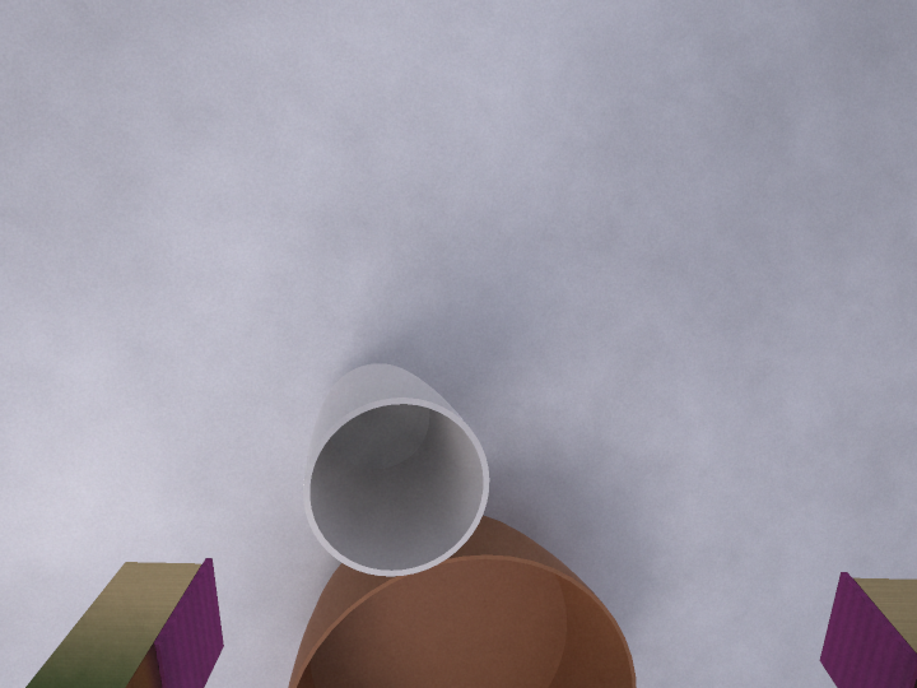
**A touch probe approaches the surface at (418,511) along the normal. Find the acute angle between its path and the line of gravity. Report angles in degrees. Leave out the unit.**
87

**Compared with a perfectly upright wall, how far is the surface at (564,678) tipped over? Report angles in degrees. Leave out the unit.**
12

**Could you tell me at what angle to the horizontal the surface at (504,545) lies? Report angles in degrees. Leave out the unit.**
86

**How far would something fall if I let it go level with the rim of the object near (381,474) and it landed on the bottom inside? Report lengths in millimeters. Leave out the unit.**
65

